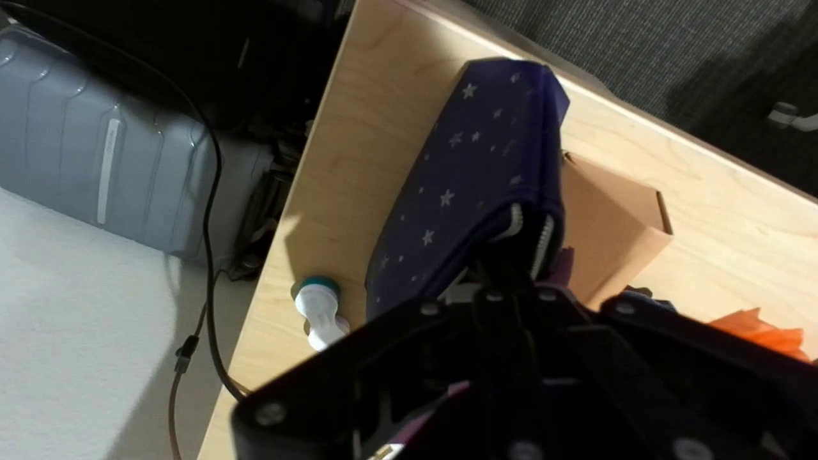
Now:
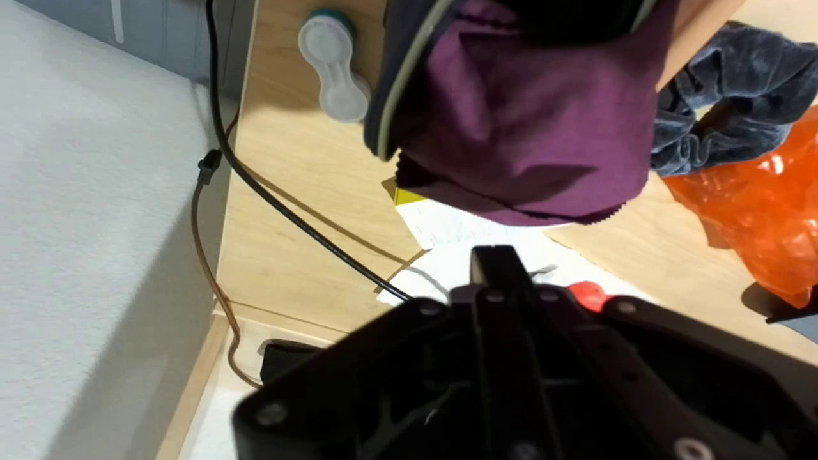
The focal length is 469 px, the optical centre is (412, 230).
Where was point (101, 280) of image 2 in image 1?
out of view
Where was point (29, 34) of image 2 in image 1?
[11, 218]
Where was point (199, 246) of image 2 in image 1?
[174, 442]
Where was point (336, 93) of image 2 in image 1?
[322, 332]
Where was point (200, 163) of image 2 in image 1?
[178, 352]
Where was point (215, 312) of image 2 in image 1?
out of view
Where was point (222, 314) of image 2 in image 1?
out of view
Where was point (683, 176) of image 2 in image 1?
hidden
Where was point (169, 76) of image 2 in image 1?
[143, 250]
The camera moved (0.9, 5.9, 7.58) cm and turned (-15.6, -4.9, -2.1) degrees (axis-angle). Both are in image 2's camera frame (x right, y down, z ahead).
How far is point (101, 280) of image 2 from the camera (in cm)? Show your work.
In image 1: out of view, so can't triangulate
Estimated depth ≈ 72.2 cm
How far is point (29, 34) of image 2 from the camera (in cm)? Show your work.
In image 1: (11, 218)
Lens distortion: small
Without the rotation = (11, 218) rotated by (15.6, 4.9, 2.1) degrees = (62, 77)
Disparity in y = 77 - 34 = 43 px
Pixels from centre = 77 - 230 = -153 px
Depth = (focal length × move down - pixels from centre × move ahead) / disparity = (469 × 5.9 - (-153) × 7.58) / 43 = (2767.1 - (-1159.74)) / 43 = 3926.84 / 43 = 91.3 cm
